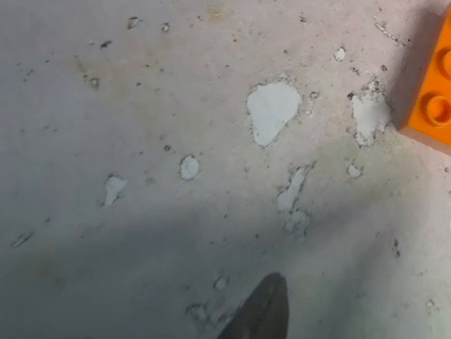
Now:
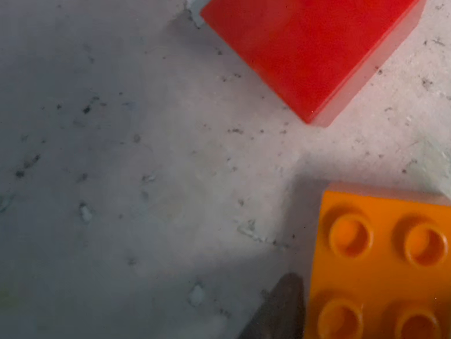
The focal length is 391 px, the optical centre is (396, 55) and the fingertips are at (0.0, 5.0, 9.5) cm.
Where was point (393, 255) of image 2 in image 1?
out of view
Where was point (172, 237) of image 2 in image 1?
[331, 15]
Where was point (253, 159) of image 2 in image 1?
out of view
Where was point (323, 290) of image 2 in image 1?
[447, 46]
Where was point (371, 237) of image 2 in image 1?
out of view
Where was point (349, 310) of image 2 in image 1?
out of view
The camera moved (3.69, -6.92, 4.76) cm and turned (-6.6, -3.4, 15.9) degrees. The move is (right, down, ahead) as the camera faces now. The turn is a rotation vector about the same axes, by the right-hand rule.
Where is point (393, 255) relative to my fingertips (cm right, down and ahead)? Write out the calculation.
Match in image 1: out of view, so can't triangulate
Estimated depth ≈ 8.2 cm
Right of the camera ≈ 0.0 cm
Down from the camera ≈ 3.9 cm
From the fingertips = (right, down, depth) - fingertips = (0.0, 3.9, 8.2) - (0.0, 5.0, 9.5) = (0.0, -1.1, -1.3) cm
If I closed now, would that point be between the fingertips? maybe
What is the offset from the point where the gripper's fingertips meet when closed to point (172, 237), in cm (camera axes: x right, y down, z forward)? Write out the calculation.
Match in image 1: (331, 15)
Lens distortion: small
Without the rotation = (331, 15) rotated by (6.6, 3.4, -15.9) degrees = (339, -14)
Disparity in y = -14 - 237 = -251 px
Pixels from centre = -14 - 55 = -69 px
Depth = (focal length × move down - pixels from centre × move ahead) / disparity = (391 × (-6.92) - (-69) × 4.76) / (-251) = (-2705.72 - (-328.44)) / (-251) = -2377.28 / (-251) = 9.5 cm
Right of the camera ≈ -5.4 cm
Down from the camera ≈ 4.1 cm
From the fingertips = (right, down, depth) - fingertips = (-5.4, 4.1, 9.5) - (0.0, 5.0, 9.5) = (-5.4, -0.9, 0.0) cm
If I closed now, would that point be between the fingertips? no
